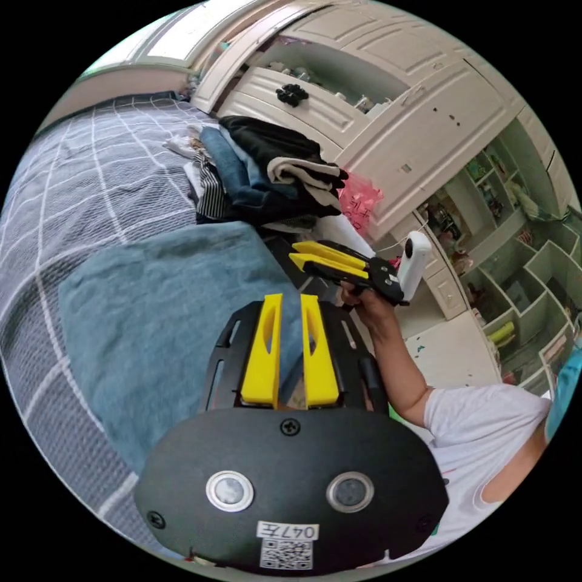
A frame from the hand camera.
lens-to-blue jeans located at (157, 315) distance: 15.4 centimeters.
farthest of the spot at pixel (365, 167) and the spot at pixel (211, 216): The spot at pixel (365, 167).
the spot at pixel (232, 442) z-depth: 4.1 centimeters.
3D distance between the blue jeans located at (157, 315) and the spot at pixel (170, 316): 1.5 centimeters.
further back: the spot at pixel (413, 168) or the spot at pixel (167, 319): The spot at pixel (413, 168).
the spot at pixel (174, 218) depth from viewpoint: 27.4 centimeters.
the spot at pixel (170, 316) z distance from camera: 16.2 centimeters.
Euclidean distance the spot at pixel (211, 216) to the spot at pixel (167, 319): 21.1 centimeters.
